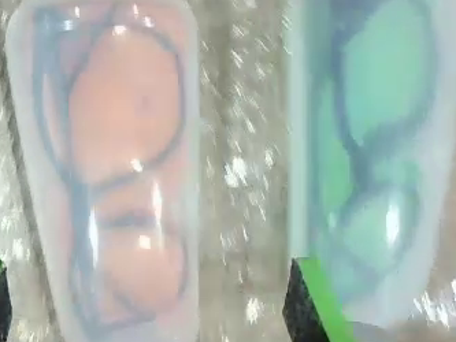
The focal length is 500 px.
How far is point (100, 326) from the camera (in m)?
0.219
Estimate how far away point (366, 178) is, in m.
0.165
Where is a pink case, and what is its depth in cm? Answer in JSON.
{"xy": [117, 208], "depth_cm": 19.6}
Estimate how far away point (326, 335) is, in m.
0.101
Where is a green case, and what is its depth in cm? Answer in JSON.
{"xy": [375, 141], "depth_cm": 16.0}
